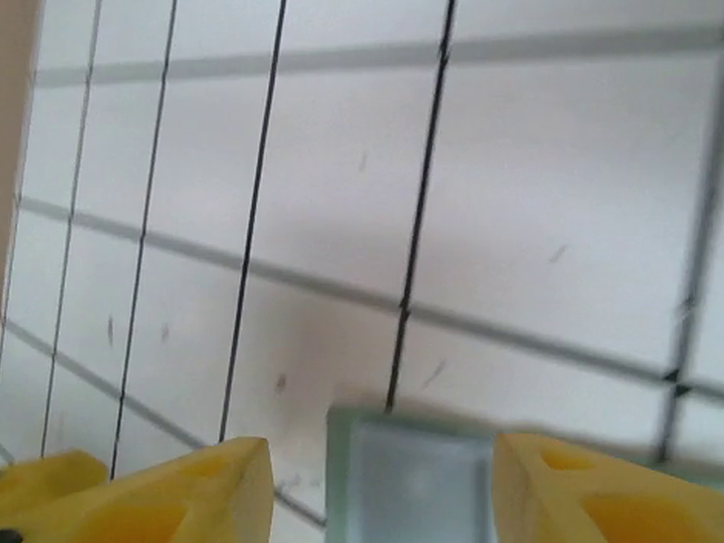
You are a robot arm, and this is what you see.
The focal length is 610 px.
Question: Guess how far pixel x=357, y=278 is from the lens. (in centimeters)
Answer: About 25.6 cm.

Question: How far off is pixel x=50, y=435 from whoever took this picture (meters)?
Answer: The depth is 0.444 m.

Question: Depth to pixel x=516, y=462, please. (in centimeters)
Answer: It's 8.0 cm away.

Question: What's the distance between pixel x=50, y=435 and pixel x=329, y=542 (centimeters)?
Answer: Somewhere around 27.8 cm.

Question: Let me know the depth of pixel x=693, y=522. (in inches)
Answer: Its depth is about 2.6 in.

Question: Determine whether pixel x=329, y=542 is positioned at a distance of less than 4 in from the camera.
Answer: No

